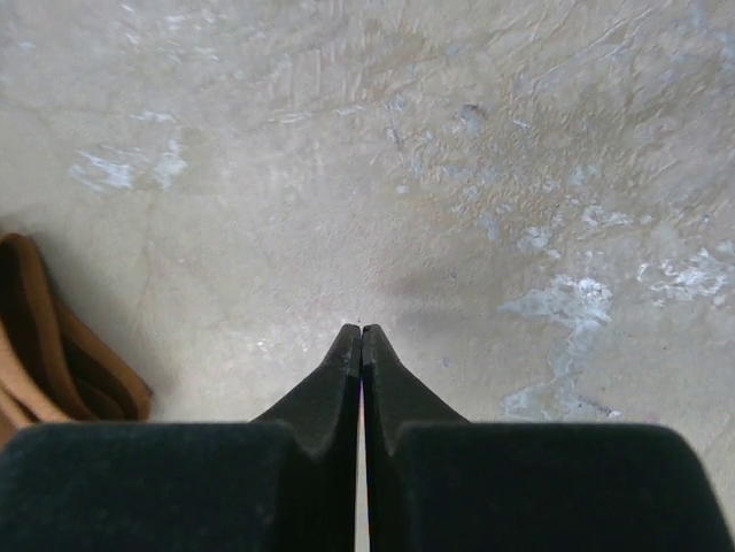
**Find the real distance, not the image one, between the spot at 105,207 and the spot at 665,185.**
Roughly 17.9cm

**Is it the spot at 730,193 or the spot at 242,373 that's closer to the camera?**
The spot at 730,193

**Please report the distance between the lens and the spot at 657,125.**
Roughly 13.3cm

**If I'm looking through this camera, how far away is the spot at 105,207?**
Roughly 17.6cm

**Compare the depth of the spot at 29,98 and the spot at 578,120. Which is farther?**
The spot at 29,98

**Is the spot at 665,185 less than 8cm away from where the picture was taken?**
No

